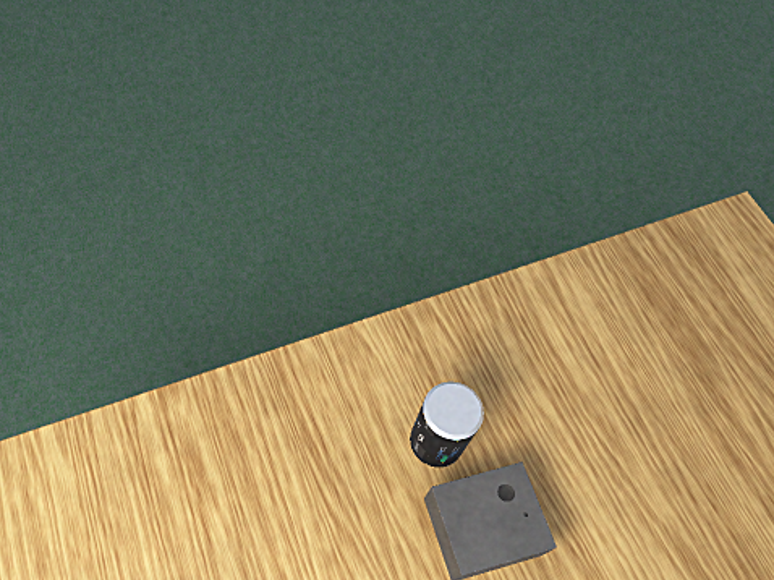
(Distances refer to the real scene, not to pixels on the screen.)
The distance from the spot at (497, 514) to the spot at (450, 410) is 5.0 inches.
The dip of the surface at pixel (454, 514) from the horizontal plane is 0°.
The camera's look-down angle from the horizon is 61°.
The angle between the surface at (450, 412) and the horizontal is 0°.
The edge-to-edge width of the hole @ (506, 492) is 0.8 inches.
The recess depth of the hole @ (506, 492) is 0.4 inches.
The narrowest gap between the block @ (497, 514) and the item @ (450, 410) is 1.1 inches.
